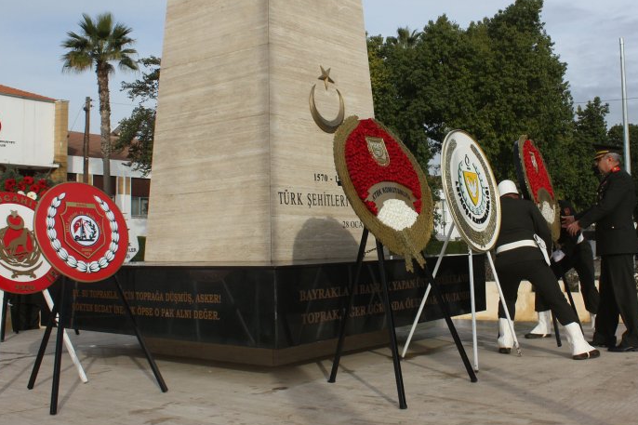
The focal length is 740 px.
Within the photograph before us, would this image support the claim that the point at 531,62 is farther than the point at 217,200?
Yes

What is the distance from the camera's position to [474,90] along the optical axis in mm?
33401

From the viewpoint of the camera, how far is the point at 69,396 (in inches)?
249

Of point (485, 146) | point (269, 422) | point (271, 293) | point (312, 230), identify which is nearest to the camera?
point (269, 422)

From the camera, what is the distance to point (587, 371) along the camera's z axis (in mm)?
6574

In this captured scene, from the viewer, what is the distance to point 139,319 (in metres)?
7.56

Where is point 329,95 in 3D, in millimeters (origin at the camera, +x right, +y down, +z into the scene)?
(128, -1381, 8652)

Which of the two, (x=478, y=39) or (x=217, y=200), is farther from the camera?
(x=478, y=39)

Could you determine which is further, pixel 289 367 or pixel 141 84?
pixel 141 84

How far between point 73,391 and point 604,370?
470cm

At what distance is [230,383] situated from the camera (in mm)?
6751

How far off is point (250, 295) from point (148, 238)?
2.82m

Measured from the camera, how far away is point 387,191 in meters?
6.07

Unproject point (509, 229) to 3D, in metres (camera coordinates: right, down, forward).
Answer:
(2.00, 0.18, 7.63)

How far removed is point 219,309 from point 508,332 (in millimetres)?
3183

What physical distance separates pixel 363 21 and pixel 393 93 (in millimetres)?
26584

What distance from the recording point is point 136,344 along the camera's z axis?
9.56m

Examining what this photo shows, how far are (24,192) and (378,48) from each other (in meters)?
31.2

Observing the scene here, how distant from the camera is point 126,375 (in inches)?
290

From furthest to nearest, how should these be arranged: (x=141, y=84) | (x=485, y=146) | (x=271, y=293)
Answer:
(x=141, y=84), (x=485, y=146), (x=271, y=293)

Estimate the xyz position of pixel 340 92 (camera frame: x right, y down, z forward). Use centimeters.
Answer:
(27, -145, 885)

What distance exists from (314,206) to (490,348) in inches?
103

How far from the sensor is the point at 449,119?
110 ft
